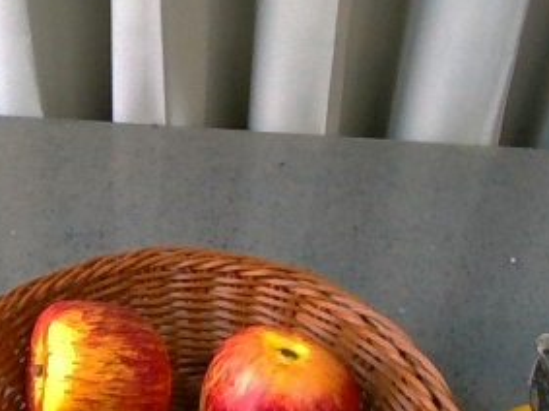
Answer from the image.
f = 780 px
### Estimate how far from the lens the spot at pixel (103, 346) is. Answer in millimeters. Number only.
325

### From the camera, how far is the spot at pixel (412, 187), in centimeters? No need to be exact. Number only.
65

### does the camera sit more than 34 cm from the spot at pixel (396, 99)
Yes

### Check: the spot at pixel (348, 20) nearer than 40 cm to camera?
No

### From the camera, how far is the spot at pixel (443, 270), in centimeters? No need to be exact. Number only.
55

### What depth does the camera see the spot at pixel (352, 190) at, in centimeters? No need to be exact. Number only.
64

